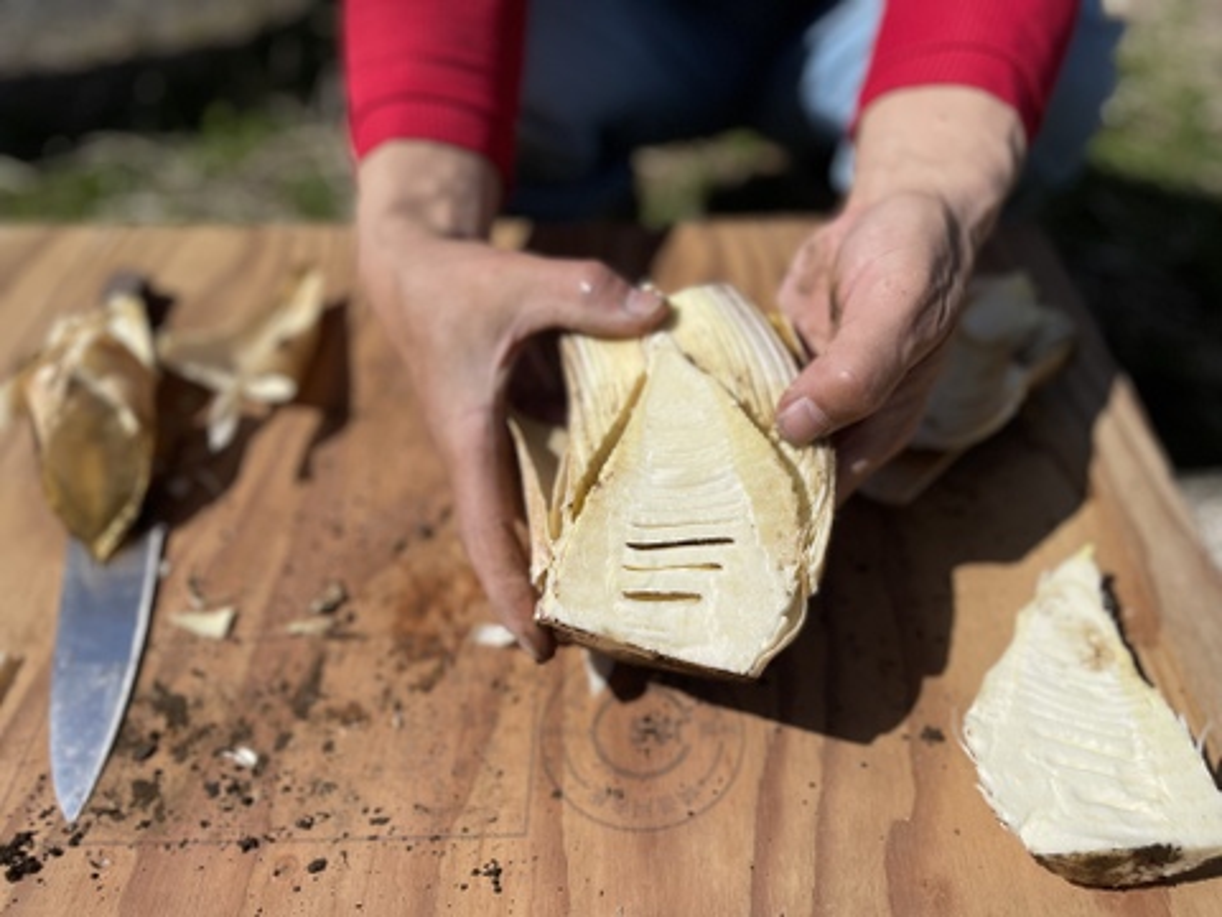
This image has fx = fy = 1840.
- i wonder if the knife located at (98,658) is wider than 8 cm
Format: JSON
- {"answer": false}
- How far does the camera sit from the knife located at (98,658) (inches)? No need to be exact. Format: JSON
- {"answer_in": 32}
